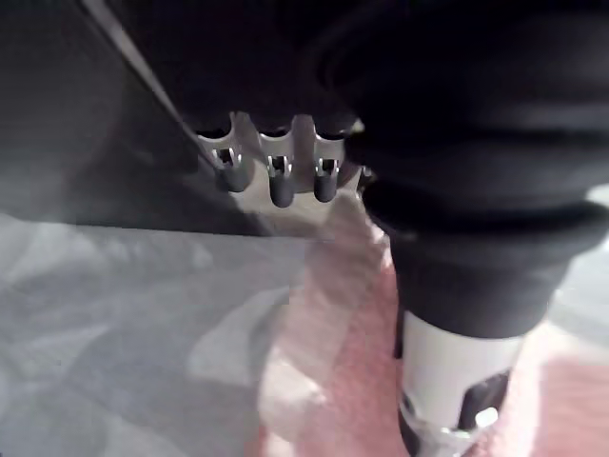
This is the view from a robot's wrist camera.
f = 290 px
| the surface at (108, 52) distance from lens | 10cm |
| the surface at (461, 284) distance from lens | 7cm |
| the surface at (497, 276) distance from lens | 7cm |
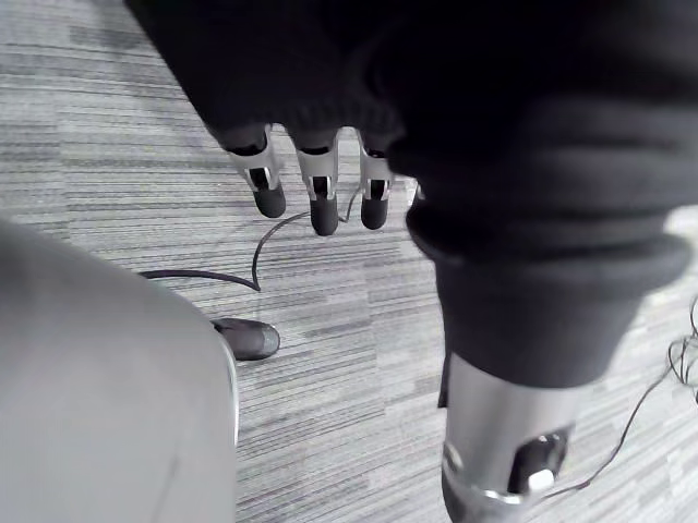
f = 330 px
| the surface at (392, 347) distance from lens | 71cm |
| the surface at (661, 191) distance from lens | 6cm |
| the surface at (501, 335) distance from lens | 8cm |
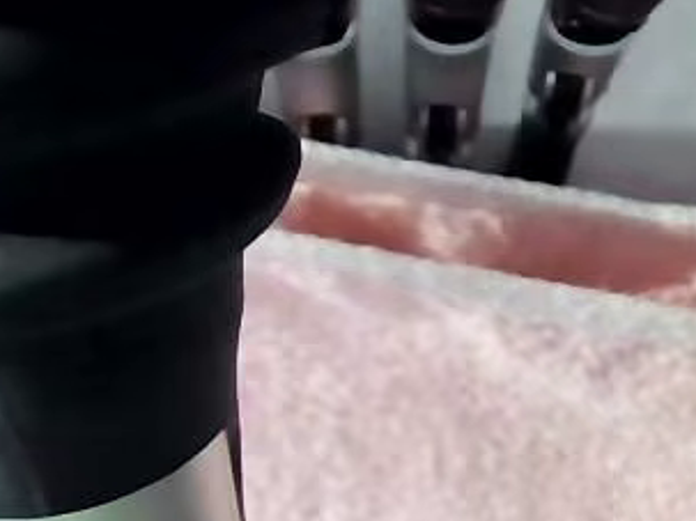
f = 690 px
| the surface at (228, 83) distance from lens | 7cm |
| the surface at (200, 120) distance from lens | 7cm |
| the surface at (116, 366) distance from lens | 7cm |
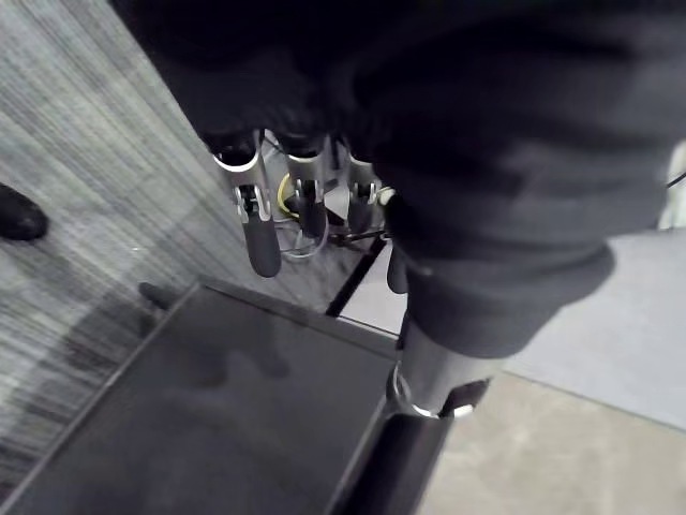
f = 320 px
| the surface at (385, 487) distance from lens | 19cm |
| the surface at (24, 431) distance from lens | 52cm |
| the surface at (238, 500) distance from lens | 23cm |
